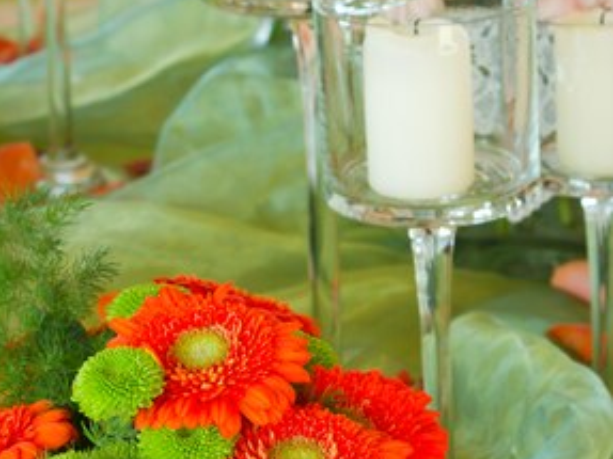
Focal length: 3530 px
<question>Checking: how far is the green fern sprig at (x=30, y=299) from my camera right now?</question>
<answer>around 1.52 m</answer>
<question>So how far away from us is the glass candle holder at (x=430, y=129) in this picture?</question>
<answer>around 1.59 m</answer>
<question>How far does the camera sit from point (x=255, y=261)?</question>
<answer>around 1.92 m</answer>
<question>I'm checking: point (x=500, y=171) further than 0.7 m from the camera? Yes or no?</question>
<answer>yes</answer>
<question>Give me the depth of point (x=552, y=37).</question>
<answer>around 1.68 m</answer>
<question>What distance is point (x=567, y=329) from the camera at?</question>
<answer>around 1.84 m</answer>
